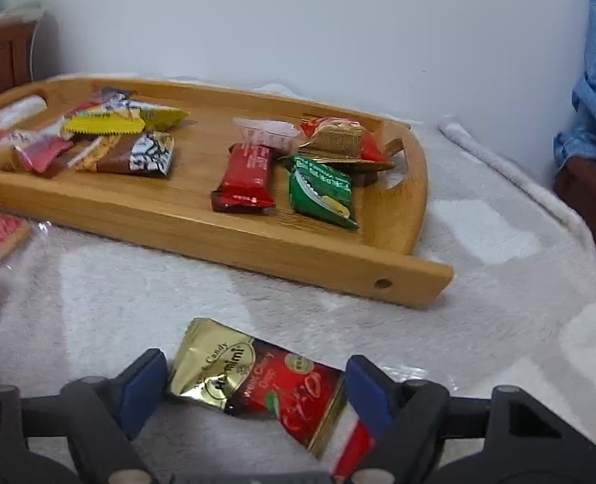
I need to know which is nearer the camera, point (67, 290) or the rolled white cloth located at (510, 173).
point (67, 290)
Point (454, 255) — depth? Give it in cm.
approx. 26 cm
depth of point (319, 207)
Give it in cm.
approx. 23 cm
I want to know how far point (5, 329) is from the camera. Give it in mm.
approx. 154 mm
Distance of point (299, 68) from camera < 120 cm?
yes
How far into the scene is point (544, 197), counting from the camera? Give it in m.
approx. 0.38 m
